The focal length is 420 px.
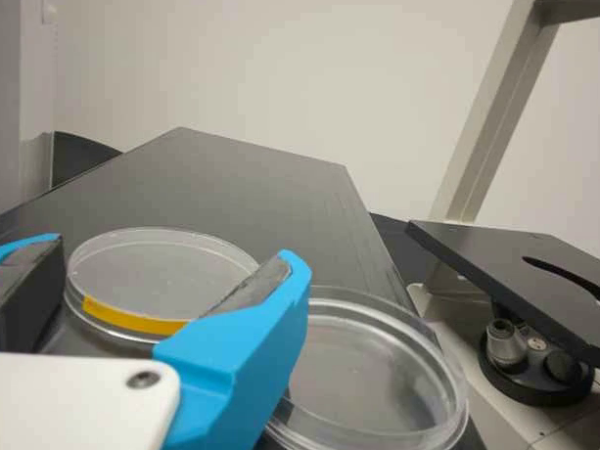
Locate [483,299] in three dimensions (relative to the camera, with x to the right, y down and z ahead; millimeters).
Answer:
(157, 64, 369)

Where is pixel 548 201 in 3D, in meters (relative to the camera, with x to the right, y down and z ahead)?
(0.488, -0.047, 0.844)

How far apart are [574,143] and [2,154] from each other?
2.902 ft

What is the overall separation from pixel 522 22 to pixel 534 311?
236 mm

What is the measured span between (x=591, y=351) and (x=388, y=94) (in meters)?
0.662

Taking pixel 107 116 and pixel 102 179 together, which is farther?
pixel 107 116

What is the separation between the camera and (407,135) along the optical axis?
2.710ft

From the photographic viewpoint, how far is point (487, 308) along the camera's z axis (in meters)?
0.367

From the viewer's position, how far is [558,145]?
2.646 ft

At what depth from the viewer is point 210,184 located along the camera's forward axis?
1.257 feet

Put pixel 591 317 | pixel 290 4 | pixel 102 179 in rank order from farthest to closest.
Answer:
pixel 290 4 > pixel 102 179 > pixel 591 317

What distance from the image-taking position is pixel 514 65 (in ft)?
1.150

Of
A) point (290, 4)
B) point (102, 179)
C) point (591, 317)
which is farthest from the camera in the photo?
point (290, 4)

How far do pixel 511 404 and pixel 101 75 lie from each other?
864 mm

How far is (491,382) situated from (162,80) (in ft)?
2.514

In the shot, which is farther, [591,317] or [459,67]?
[459,67]

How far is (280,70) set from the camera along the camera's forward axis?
2.639 feet

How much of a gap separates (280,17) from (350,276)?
0.650m

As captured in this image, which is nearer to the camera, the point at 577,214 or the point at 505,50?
the point at 505,50

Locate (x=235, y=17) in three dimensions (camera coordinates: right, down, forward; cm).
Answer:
(-11.8, -38.0, 78.3)

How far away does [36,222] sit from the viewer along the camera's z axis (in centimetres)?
24.4

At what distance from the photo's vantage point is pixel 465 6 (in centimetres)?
75.0

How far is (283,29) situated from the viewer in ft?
2.566
